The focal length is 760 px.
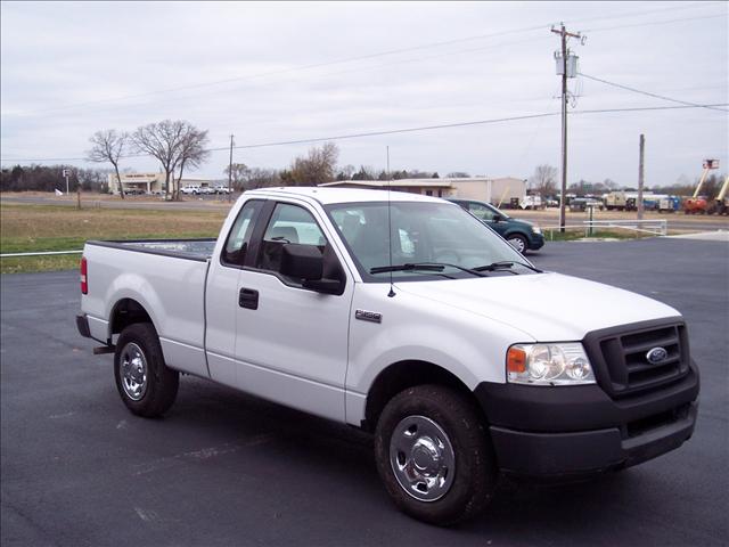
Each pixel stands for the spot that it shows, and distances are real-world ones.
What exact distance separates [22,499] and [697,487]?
14.3 feet

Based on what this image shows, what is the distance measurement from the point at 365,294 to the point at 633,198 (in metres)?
76.1

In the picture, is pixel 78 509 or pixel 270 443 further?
pixel 270 443

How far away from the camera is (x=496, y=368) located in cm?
396

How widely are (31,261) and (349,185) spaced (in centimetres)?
1596

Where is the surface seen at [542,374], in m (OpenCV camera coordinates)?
(0.92, 0.52, 3.91)

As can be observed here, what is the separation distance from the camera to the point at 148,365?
6.46m

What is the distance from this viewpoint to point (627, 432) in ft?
13.3

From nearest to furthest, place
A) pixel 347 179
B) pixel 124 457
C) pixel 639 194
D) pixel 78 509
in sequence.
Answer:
pixel 78 509
pixel 124 457
pixel 347 179
pixel 639 194

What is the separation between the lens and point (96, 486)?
5.04 metres

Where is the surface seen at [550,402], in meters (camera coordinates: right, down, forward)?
(0.95, 0.66, 3.84)

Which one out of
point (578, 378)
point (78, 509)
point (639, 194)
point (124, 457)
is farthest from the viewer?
point (639, 194)

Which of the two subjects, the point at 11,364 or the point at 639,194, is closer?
the point at 11,364

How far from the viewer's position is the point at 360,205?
546 centimetres

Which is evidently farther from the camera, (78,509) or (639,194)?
(639,194)

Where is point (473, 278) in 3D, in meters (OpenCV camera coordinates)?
(0.71, 0.03, 4.93)

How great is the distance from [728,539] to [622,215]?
59.1 metres

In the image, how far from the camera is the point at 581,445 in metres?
3.85

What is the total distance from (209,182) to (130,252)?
360cm

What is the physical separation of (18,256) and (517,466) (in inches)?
796

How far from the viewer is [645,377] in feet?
13.9

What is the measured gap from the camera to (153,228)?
114 feet

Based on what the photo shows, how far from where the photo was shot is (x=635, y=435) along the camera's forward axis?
4.12 m
